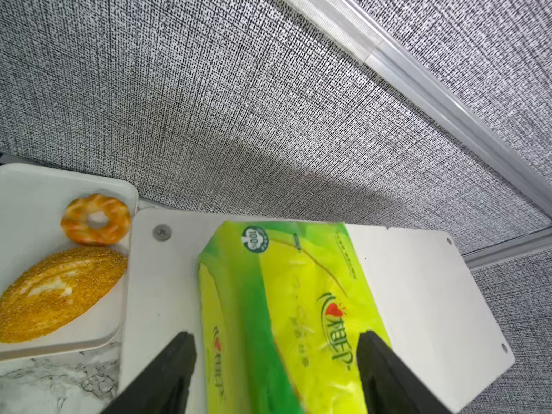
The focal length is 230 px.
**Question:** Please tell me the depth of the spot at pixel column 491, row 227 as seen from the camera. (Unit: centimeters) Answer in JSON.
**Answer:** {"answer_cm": 66.3}

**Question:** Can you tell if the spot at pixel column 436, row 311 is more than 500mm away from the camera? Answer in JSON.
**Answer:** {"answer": false}

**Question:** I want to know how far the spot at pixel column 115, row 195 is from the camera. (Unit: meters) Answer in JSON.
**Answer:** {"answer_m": 0.477}

